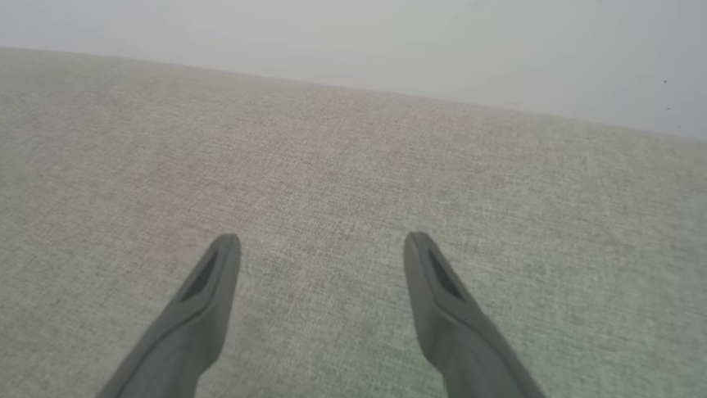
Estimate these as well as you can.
Operator: Tell me the distance from the camera to the point at 163,282. Roughly is fine. Reply in plain English.
Robot: Around 141 mm.
Operator: Tell me the distance from the camera to the point at 389,140. Roughly is fine. Reply in plain English.
Robot: Around 203 mm.
Operator: Tell me the distance from the camera to the point at 605,236. Roughly is fine. Reply in plain English.
Robot: Around 162 mm.
